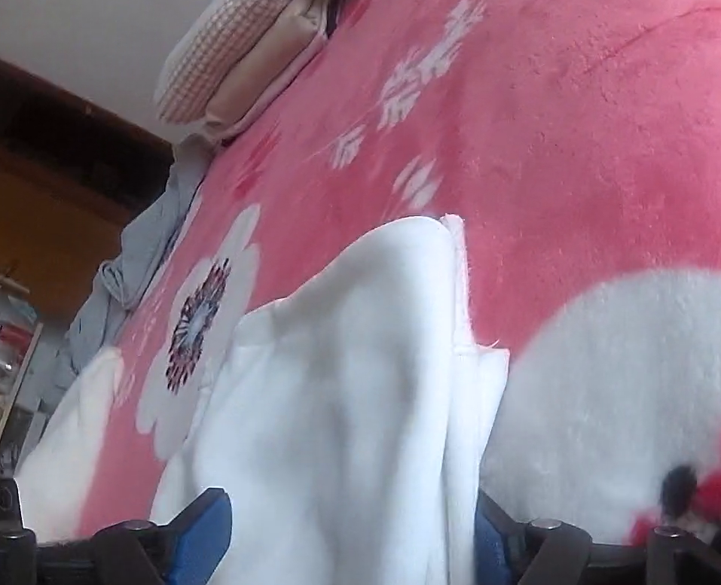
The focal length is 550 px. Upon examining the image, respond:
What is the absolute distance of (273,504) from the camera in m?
0.171

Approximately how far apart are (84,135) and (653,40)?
2.815 meters

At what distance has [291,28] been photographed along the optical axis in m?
0.647

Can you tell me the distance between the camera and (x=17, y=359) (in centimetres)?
205.5

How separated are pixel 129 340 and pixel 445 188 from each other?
66.9cm

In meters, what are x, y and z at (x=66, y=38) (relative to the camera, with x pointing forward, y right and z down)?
(1.745, -1.059, -0.978)

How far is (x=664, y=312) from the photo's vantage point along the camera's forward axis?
0.124m

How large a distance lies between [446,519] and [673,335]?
7.0 cm

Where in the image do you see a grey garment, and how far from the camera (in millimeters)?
(137, 269), 886 millimeters

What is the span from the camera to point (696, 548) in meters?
0.076

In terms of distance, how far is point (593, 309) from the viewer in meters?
0.143

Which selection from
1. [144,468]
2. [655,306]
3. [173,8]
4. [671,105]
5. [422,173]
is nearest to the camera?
[655,306]

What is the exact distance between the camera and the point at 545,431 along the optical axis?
13.8 centimetres

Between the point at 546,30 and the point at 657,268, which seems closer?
the point at 657,268

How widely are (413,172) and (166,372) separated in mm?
368

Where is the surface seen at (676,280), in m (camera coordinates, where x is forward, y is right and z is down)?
(0.125, 0.078, -0.005)

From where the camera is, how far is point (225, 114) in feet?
2.528

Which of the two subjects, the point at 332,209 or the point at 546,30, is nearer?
the point at 546,30
